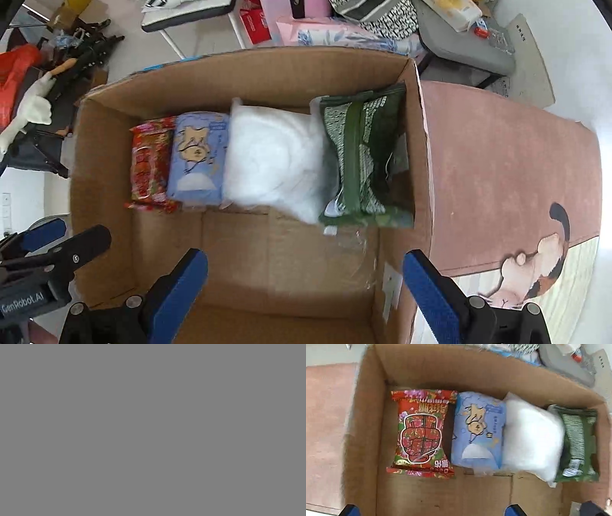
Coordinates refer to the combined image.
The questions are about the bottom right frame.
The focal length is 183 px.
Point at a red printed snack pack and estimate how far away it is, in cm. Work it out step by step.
Pixel: (421, 435)
Opposite edges: (419, 476), (423, 389)
Size in the image = sqrt((423 - 419)**2 + (476 - 389)**2) = 87 px
Physical size ~ 10.9 cm
Depth = focal length * physical size / size in the image = 183 * 10.9 / 87 = 22.9 cm
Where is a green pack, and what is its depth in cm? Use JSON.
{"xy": [578, 444], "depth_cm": 20.1}
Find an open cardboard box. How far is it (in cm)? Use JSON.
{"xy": [368, 435], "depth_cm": 18.9}
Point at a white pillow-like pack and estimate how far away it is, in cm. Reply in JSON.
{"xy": [531, 435], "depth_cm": 21.2}
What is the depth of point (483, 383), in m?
0.217
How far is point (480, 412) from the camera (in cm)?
22.8
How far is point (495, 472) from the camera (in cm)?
26.3
